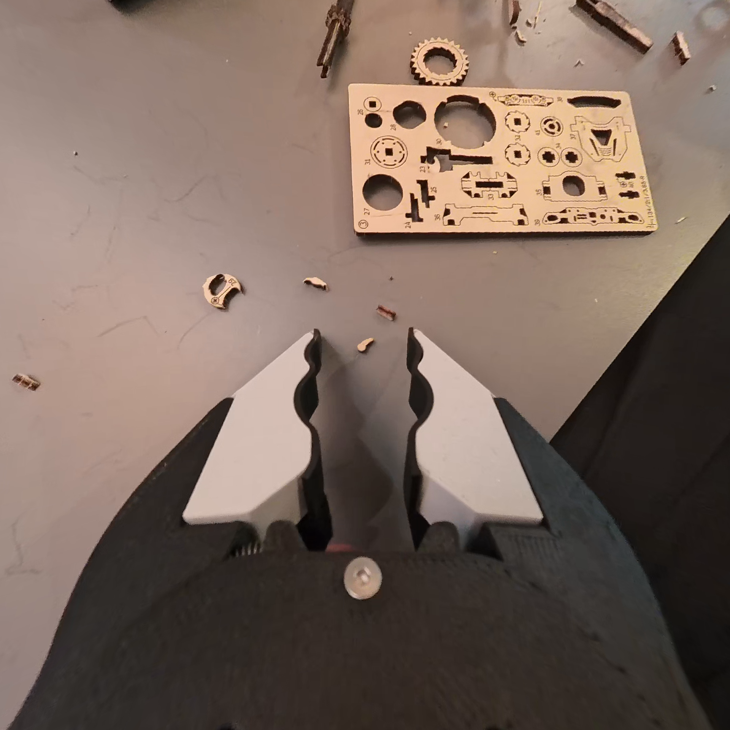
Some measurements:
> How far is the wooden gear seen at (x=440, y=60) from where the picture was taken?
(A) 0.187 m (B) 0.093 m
A
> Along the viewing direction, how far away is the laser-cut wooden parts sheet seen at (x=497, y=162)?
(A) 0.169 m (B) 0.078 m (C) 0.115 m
A
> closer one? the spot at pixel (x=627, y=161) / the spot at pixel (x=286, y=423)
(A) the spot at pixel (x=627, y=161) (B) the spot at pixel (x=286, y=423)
B
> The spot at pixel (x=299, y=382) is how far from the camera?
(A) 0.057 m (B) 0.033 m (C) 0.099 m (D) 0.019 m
C
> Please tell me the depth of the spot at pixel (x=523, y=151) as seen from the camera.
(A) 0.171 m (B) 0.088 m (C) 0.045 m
A
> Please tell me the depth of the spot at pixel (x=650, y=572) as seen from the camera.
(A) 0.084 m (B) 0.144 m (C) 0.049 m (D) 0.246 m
B
